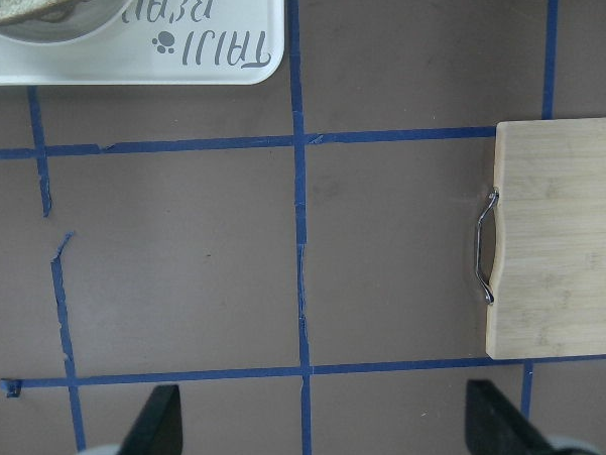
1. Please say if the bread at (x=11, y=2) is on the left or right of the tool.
I'm going with left.
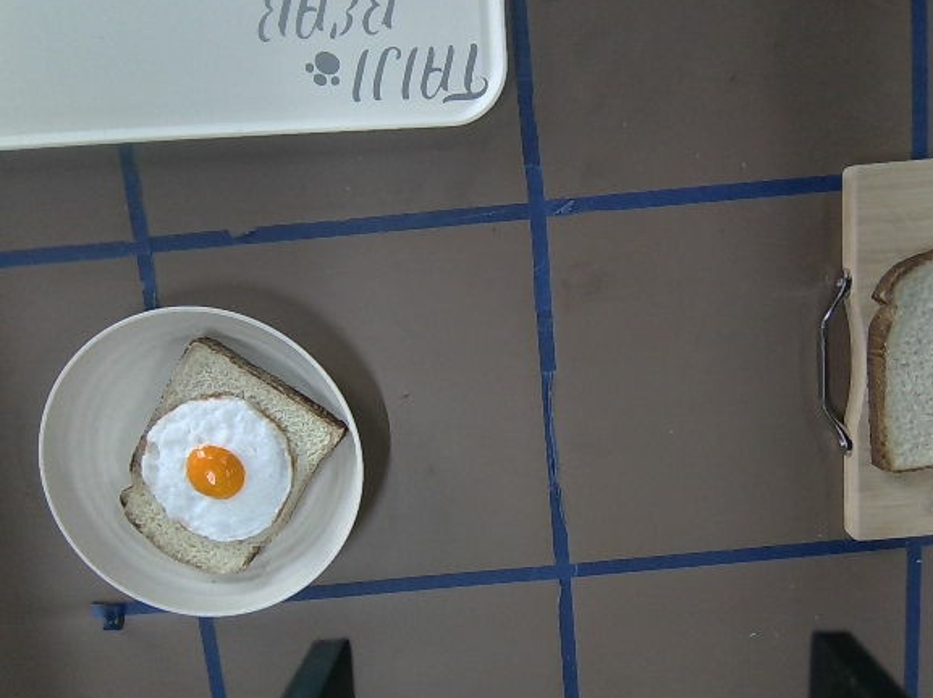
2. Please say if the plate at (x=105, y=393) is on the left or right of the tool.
I'm going with left.
